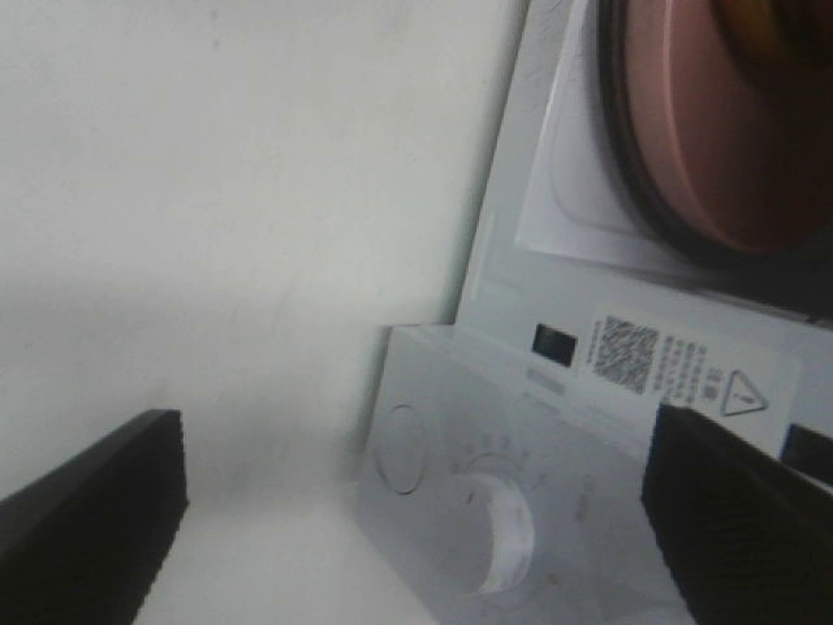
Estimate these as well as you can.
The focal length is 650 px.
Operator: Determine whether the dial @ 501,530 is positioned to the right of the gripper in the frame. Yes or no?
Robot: Yes
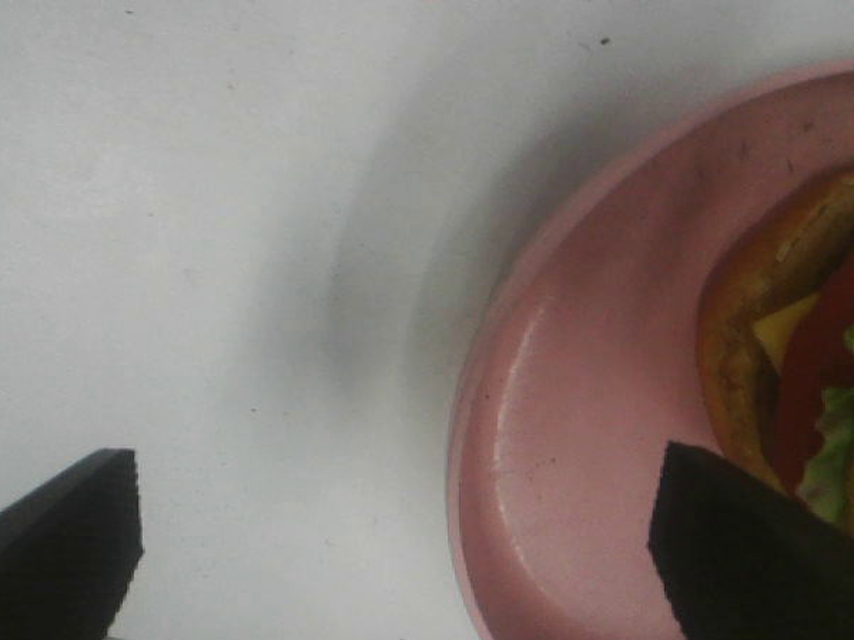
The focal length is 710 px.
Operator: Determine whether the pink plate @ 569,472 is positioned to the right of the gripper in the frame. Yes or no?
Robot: Yes
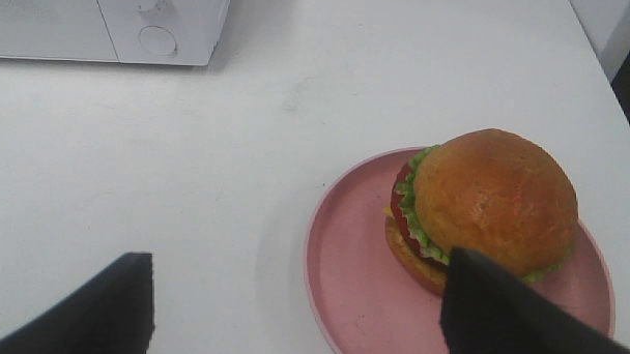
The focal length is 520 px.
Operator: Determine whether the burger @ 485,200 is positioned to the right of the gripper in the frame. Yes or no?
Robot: Yes
